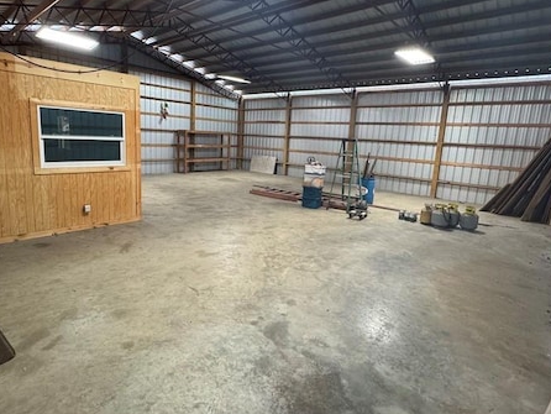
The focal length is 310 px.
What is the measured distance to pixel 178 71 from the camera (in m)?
13.5

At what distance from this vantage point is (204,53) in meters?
11.5

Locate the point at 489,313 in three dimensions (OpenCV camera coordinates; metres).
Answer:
(2.21, 1.09, 3.47)

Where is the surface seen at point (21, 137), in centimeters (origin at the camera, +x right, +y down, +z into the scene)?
(-370, -101, 411)

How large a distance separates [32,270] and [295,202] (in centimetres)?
643

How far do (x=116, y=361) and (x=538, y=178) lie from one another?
9815 millimetres

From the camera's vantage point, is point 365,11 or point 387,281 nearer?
point 387,281

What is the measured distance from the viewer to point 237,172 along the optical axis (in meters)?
15.5

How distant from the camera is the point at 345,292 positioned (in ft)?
12.0

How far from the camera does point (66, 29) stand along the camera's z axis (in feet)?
28.5

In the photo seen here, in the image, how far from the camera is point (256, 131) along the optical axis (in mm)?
15737

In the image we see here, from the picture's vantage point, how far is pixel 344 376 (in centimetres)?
237

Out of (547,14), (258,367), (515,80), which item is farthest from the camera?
(515,80)

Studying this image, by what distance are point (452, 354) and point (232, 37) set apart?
9981mm

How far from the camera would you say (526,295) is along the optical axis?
13.0 feet

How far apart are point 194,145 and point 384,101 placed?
8.44 m

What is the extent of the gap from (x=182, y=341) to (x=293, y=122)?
12.8 m

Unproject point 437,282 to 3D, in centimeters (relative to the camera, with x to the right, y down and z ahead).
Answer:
(203, 94, 414)

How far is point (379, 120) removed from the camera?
1178 centimetres

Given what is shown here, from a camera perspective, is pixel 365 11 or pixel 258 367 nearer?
pixel 258 367

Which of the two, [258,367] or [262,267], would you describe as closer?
[258,367]

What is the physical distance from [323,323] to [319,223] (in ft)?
12.6

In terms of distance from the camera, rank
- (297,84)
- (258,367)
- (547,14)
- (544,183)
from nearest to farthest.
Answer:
(258,367)
(547,14)
(544,183)
(297,84)
